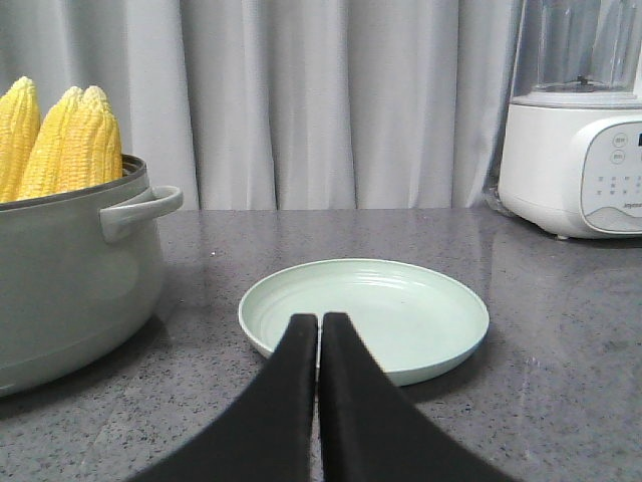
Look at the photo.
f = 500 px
The real-world distance between the spot at x=505, y=435 and the spot at x=44, y=417 is approximately 29 centimeters.
The real-world distance between the spot at x=358, y=96 and the spot at x=19, y=94 is approximately 45 centimeters.
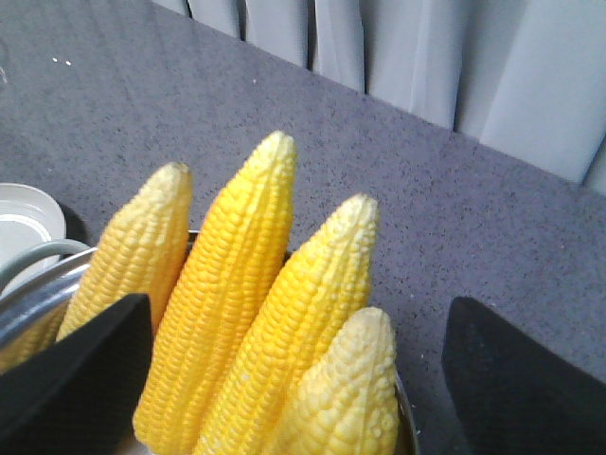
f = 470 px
The real-world distance between the spot at x=203, y=176 and the spot at x=556, y=337 is approximately 35 centimeters.
The real-world distance between the spot at x=538, y=269 and the spot at x=463, y=348 is approximately 32 centimeters.
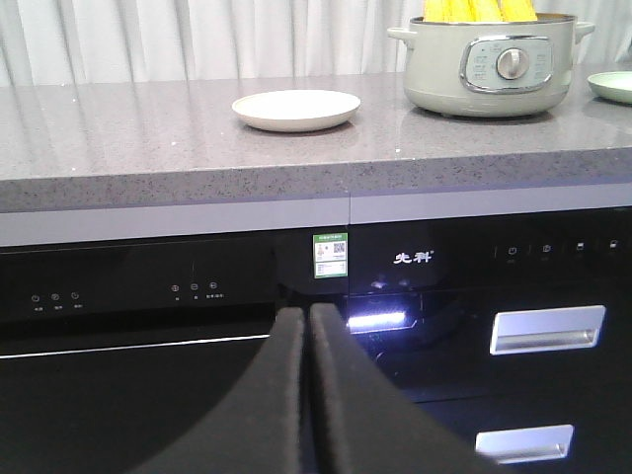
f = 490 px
The real-world distance between the spot at x=19, y=20 and the spot at x=31, y=203 is approximately 72 centimeters.
The real-world distance between the spot at x=128, y=420 and the spot at x=592, y=86 is approximately 90 centimeters.
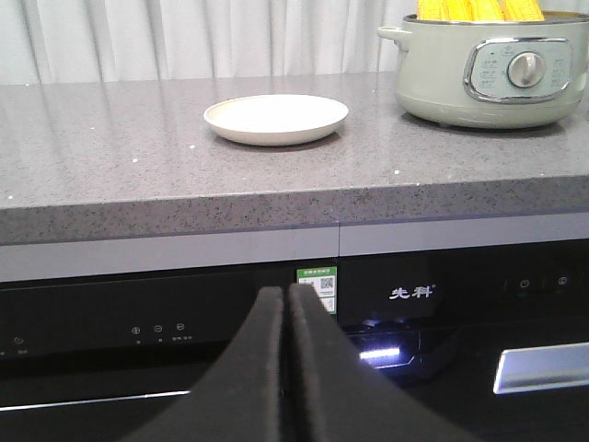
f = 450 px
The real-world distance between the spot at x=349, y=263 and the spot at x=569, y=40 is approximately 36 centimeters.
The real-world distance between the spot at x=228, y=255 and the spot at x=252, y=284 is approximately 4 centimeters.
